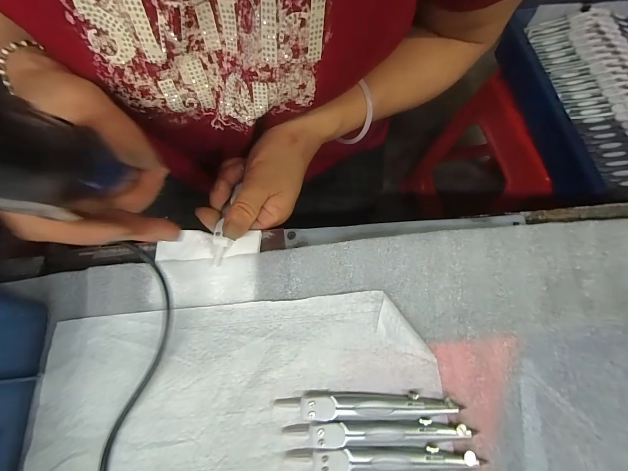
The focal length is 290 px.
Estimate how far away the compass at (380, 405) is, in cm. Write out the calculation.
Edge pixels: (274, 405), (463, 405)
Physical span ≈ 13.0 cm
Apparent span = 463 − 274 = 189 px
Distance from the camera = focal length × physical span / apparent span = 290 × 13.0 / 189 = 19.9 cm
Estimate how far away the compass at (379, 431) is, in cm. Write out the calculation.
Edge pixels: (282, 439), (475, 430)
Physical span ≈ 13.0 cm
Apparent span = √((475 − 282)² + (439 − 430)²) = 193 px
Distance from the camera = focal length × physical span / apparent span = 290 × 13.0 / 193 = 19.5 cm
